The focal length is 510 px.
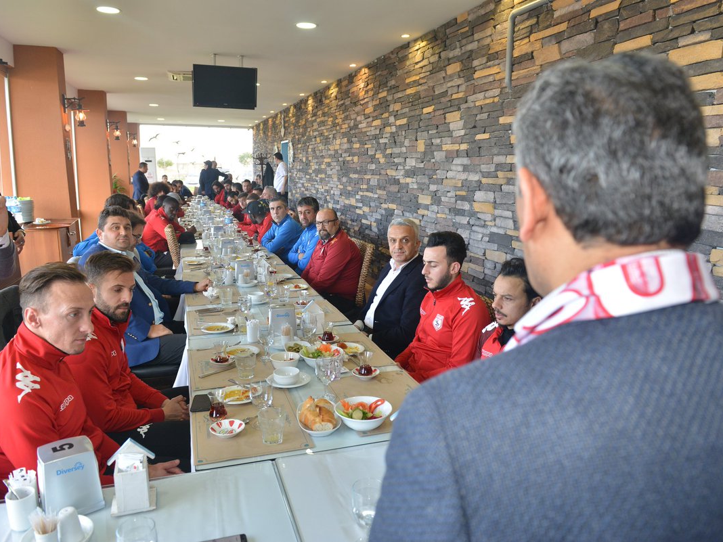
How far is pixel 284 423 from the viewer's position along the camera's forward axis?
1771 millimetres

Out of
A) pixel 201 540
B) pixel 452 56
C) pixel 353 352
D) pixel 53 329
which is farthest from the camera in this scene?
pixel 452 56

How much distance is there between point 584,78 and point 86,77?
11.0 meters

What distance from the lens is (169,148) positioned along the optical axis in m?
25.1

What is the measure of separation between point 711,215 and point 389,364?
72.3 inches

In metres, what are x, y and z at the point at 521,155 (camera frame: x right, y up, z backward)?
(0.20, 0.14, -0.63)

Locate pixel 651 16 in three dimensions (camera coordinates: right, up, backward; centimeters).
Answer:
(170, 149, -297)

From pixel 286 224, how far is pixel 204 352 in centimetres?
400

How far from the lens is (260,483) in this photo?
1.49 m

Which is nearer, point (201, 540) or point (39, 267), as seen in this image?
point (201, 540)

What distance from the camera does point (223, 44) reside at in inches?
264

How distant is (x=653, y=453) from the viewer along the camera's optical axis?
0.55 m

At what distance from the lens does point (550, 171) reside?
23.3 inches

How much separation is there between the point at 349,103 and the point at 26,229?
504cm

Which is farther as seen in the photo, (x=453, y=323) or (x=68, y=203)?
(x=68, y=203)

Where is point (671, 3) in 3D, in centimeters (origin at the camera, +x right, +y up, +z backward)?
(173, 149, -282)

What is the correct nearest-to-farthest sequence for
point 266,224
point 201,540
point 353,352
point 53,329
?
point 201,540
point 53,329
point 353,352
point 266,224

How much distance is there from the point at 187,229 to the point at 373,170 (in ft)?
9.91

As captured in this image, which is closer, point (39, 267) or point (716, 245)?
point (39, 267)

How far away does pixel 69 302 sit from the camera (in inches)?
69.6

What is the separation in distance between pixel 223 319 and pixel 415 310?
128 centimetres

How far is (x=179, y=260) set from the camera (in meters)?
5.78

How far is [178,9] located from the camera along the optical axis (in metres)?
5.16
